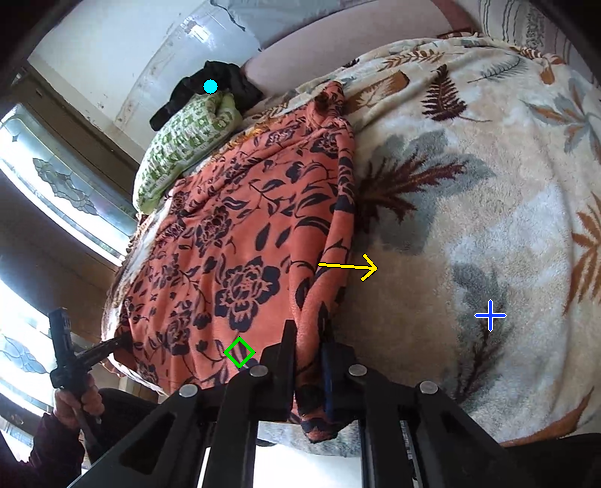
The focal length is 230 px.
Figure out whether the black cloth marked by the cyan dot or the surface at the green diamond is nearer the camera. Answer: The surface at the green diamond
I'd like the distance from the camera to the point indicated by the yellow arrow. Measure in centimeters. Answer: 14.7 centimetres
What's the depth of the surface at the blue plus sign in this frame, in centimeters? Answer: 9.1 centimetres
